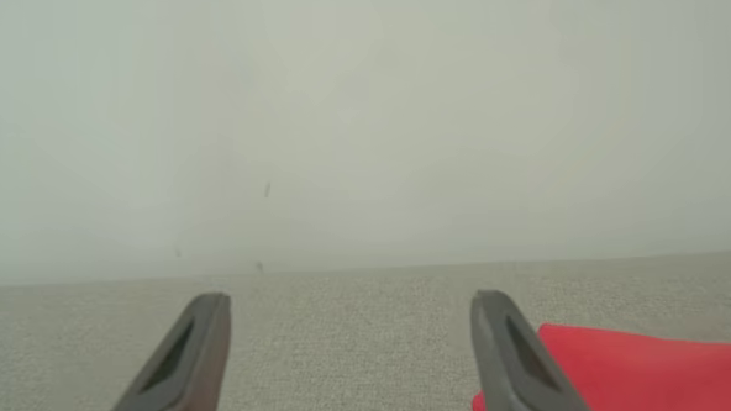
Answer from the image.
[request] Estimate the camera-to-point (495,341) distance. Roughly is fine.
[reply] It's 9 cm away.
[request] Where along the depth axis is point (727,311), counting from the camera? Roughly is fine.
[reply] The depth is 35 cm.
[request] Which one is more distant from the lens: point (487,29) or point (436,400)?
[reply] Point (487,29), it's more distant.
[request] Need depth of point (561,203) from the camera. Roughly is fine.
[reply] Close to 57 cm.
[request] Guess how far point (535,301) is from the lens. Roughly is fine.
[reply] Looks like 38 cm.
